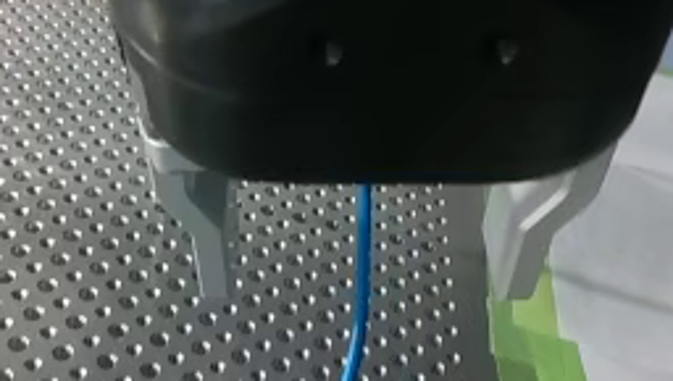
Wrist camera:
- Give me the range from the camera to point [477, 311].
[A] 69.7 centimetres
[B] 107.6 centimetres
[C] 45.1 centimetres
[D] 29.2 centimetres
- [C] 45.1 centimetres
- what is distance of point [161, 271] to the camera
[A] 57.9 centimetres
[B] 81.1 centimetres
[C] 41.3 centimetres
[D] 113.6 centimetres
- [C] 41.3 centimetres
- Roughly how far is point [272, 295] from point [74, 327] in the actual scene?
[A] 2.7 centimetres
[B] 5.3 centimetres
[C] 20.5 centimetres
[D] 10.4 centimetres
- [D] 10.4 centimetres
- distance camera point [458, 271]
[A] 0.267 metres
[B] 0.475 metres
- [B] 0.475 metres
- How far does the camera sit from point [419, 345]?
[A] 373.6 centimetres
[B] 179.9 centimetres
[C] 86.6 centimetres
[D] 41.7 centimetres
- [D] 41.7 centimetres
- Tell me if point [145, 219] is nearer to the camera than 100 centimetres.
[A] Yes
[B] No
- [A] Yes
